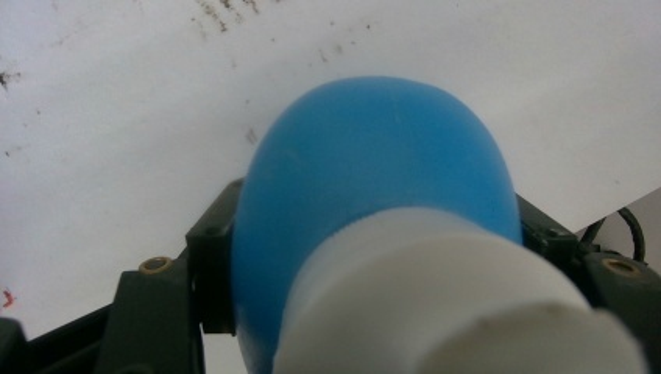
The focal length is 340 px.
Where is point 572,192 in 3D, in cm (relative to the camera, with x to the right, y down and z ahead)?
(16.6, 0.3, 23.0)

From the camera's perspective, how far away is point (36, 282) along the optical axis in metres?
0.213

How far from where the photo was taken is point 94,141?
202 millimetres

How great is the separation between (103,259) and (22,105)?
4.01 inches

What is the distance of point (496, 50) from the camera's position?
8.31 inches

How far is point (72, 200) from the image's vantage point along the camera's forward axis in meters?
0.207

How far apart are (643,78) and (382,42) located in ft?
0.574

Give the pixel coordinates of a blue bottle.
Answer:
(374,179)

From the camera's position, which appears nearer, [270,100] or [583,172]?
[270,100]

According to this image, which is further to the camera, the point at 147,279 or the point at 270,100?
the point at 270,100

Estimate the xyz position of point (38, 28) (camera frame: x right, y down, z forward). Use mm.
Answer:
(-166, -90, 190)

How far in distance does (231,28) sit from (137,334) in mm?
181

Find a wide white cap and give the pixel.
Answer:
(445, 304)

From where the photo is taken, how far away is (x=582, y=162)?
22.7 centimetres

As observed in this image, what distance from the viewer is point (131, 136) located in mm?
203

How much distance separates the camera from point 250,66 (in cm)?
20.2

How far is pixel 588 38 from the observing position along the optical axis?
21.4cm

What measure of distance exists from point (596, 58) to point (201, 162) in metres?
0.260

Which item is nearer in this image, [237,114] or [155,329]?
[155,329]
